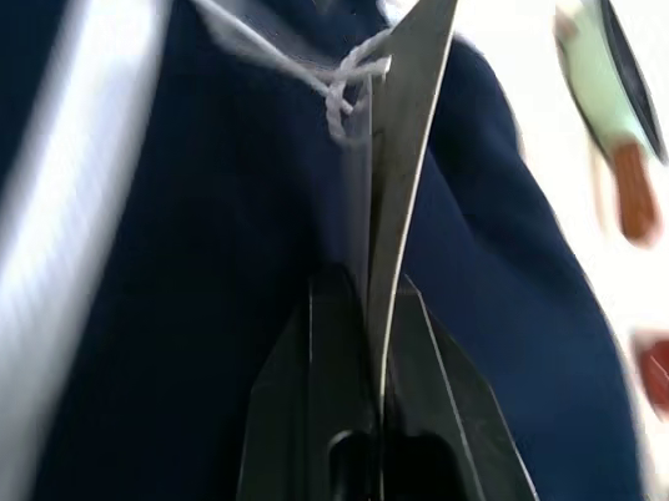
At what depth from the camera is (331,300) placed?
73 millimetres

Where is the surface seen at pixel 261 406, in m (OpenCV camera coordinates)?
(-0.009, 0.019, 0.061)

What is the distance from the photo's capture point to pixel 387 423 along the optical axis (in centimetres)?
6.2

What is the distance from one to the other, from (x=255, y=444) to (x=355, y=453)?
0.012 metres

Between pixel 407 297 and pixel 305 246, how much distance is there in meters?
0.029

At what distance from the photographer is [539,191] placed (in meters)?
0.173

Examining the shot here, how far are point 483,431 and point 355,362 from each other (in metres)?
0.017

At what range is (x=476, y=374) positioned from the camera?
0.219 feet

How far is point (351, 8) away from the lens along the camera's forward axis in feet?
0.571

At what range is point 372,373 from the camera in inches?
2.59

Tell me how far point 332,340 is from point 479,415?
0.068 ft

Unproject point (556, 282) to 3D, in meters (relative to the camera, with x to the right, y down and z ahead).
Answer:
(0.067, 0.010, 0.152)

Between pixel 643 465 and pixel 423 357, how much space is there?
0.112 meters

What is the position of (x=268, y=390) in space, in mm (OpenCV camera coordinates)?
(-8, 18, 63)

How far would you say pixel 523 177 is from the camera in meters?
0.172

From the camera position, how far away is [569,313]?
0.488ft

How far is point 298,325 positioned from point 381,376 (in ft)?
0.048

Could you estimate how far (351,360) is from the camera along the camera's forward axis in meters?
0.065
